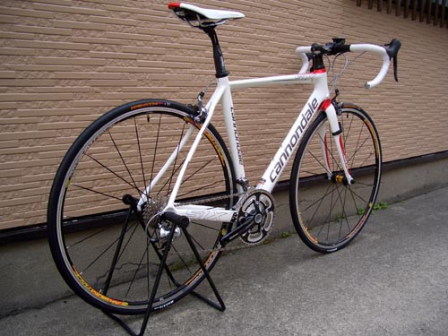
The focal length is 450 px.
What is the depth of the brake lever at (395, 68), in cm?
182.6
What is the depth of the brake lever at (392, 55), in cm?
180.7
